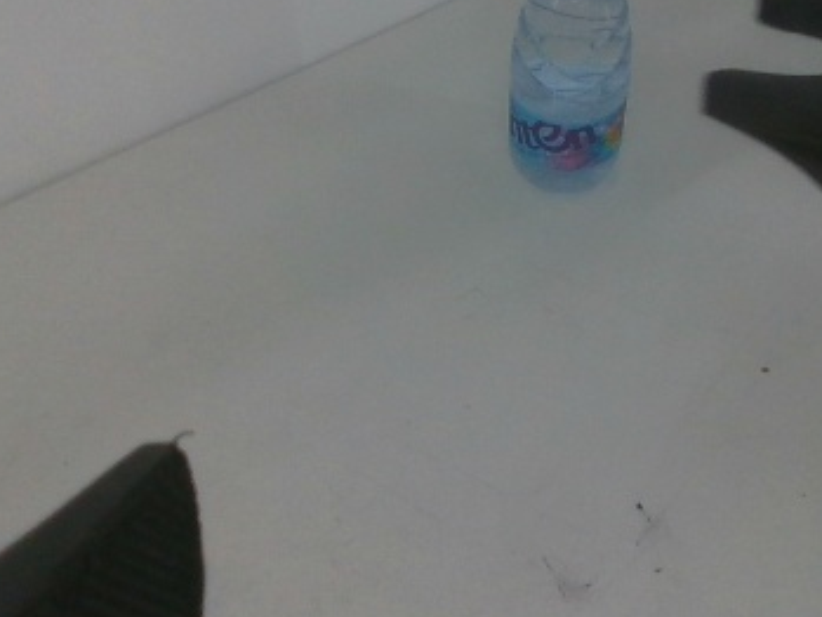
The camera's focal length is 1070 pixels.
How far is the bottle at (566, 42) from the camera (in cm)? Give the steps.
Actual size ≈ 6.2 cm
Edge pixels: (512, 42), (630, 42)
Size in the image = 630 - 512 = 118 px
Depth = focal length * actual size / size in the image = 1070 * 6.2 / 118 = 56.2 cm
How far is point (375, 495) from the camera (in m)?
0.498
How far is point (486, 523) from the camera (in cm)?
48.7
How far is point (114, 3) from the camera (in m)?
0.587
